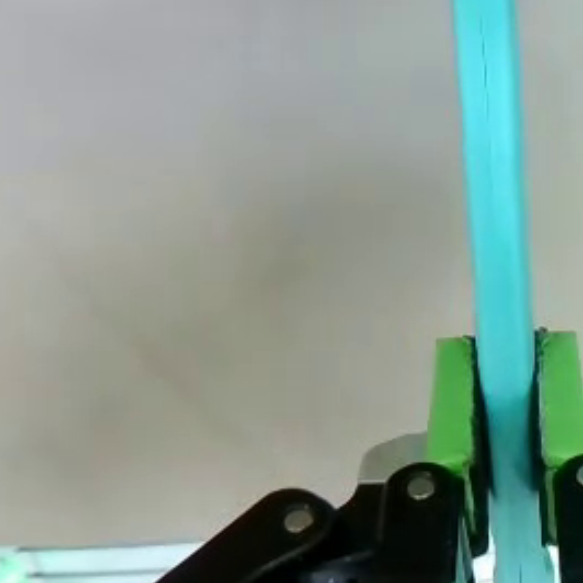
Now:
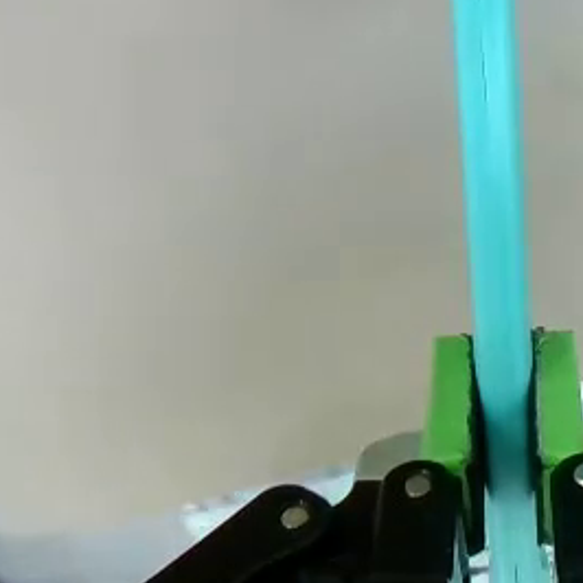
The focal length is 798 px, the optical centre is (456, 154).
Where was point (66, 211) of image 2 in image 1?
out of view
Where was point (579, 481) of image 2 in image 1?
on the gripper
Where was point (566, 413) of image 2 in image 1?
on the gripper
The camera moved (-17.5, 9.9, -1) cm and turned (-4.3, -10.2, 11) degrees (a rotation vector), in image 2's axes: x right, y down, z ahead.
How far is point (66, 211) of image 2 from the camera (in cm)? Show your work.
In image 1: out of view, so can't triangulate
Estimated depth ~ 43.4 cm
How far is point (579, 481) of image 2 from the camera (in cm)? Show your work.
In image 1: it moves with the camera, so can't triangulate
Estimated depth ~ 10.5 cm
